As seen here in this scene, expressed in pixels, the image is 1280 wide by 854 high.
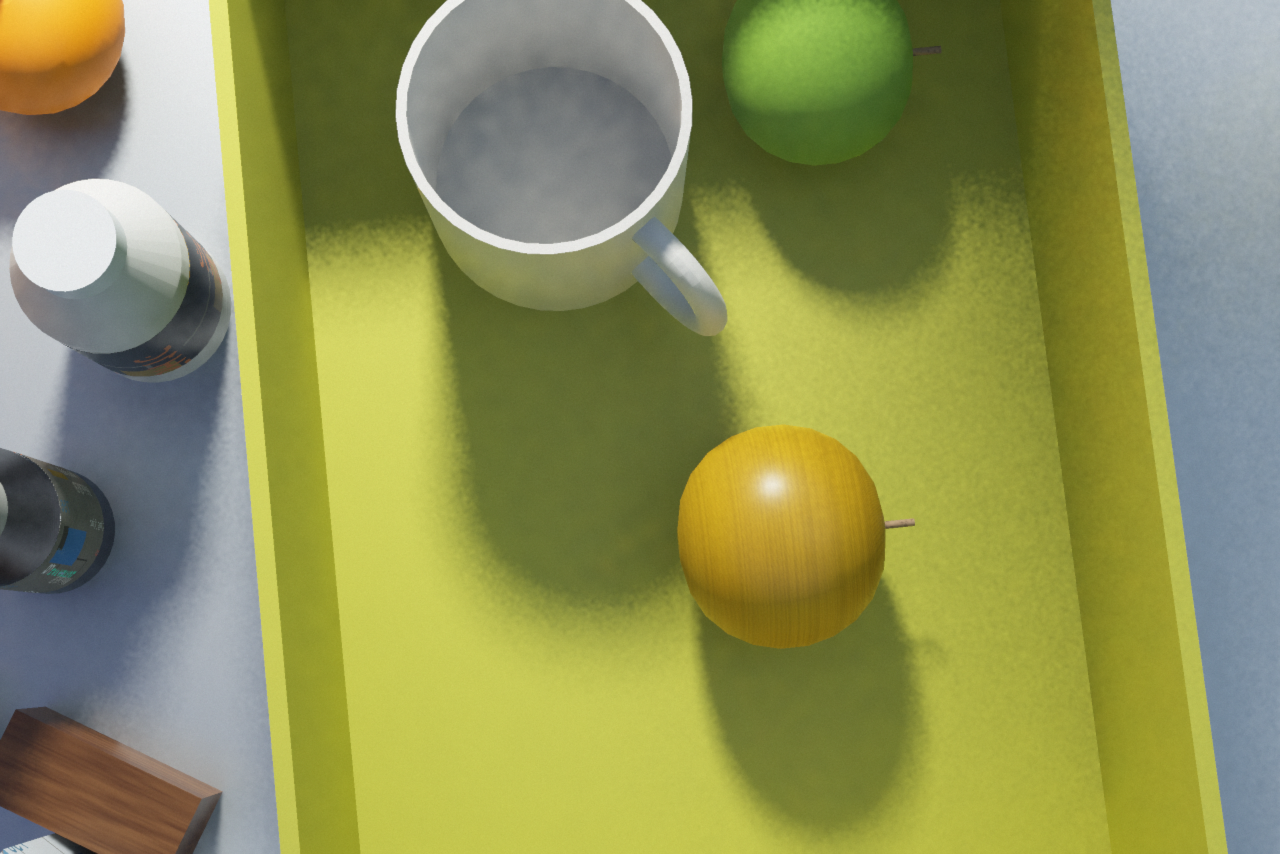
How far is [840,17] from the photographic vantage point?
628 millimetres

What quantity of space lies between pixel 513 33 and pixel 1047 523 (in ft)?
0.80

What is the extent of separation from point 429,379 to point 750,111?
143mm

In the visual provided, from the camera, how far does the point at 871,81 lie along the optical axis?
63.2 centimetres

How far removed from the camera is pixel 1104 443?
617 millimetres

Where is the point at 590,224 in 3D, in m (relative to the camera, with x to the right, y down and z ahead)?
(-0.017, -0.070, 0.684)

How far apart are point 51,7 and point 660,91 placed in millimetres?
198

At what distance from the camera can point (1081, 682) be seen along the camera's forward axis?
2.201 feet

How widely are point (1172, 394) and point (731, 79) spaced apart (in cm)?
18.8

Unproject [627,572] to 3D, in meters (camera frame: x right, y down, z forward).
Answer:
(-0.004, 0.049, 0.674)

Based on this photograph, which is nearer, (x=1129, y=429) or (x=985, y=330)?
(x=1129, y=429)

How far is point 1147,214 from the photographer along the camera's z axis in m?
0.69

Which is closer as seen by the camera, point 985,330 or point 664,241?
point 664,241

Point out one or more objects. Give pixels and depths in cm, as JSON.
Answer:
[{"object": "bottle", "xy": [119, 280], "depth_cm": 59.1}]

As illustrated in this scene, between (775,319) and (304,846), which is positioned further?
(775,319)

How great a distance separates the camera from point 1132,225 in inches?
22.42

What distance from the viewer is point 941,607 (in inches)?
26.52

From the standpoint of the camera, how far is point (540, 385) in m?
0.68
